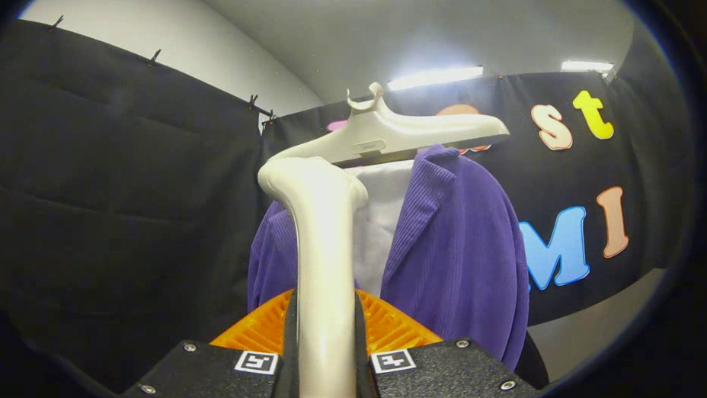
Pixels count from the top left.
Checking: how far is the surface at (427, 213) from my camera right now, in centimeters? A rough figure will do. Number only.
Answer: 24
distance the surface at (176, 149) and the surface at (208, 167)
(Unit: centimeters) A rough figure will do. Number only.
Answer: 15
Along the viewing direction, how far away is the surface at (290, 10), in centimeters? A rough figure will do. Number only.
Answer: 158
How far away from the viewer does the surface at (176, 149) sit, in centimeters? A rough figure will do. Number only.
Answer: 68
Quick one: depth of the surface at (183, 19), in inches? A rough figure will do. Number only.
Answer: 42
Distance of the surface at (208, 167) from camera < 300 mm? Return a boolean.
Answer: False
